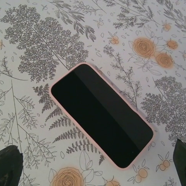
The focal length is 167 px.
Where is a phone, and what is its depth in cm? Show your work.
Location: (102, 114)
Edge pixels: (64, 76), (139, 152)
Size in the image = √((139 − 64)² + (152 − 76)²) = 107 px
True size ≈ 14.7 cm
Depth = focal length × true size / size in the image = 167 × 14.7 / 107 = 22.9 cm
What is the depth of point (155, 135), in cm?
24.1
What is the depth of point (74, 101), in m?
0.227
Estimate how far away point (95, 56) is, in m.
0.267
